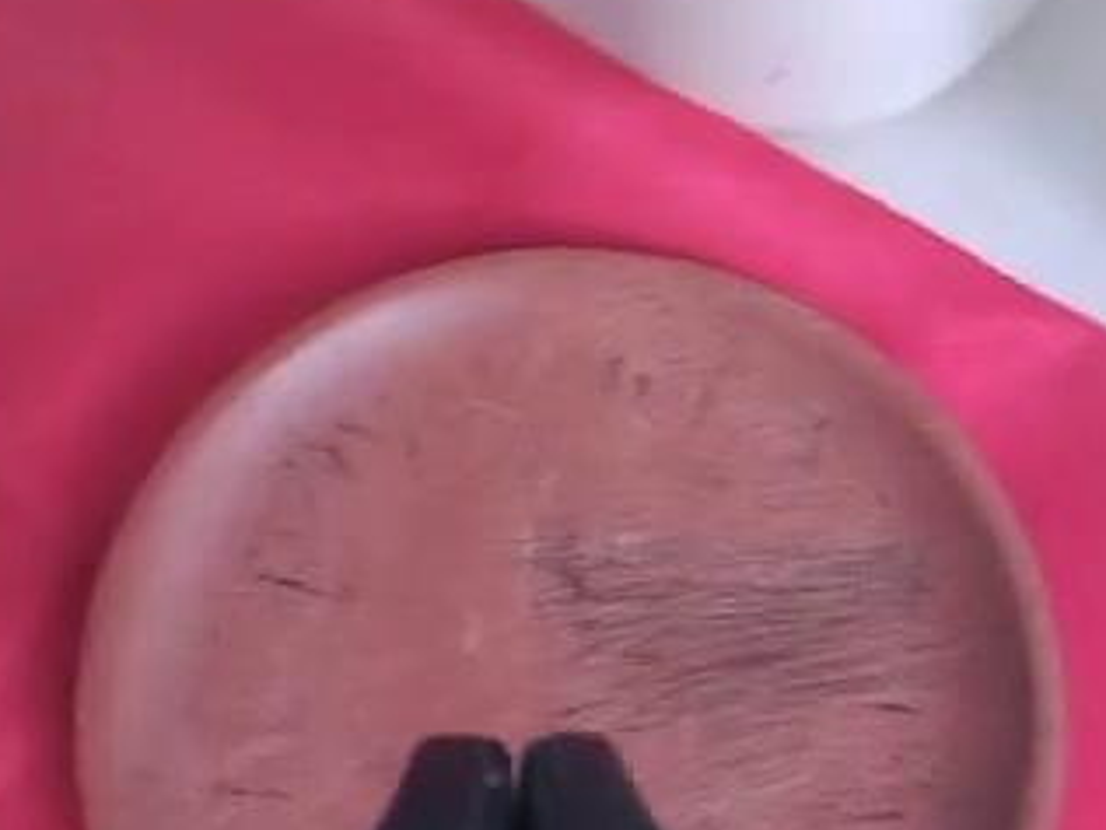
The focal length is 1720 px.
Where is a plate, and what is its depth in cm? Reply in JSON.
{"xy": [530, 495], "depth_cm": 29.0}
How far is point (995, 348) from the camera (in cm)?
29.3
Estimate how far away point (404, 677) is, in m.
0.277
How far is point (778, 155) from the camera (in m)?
0.316
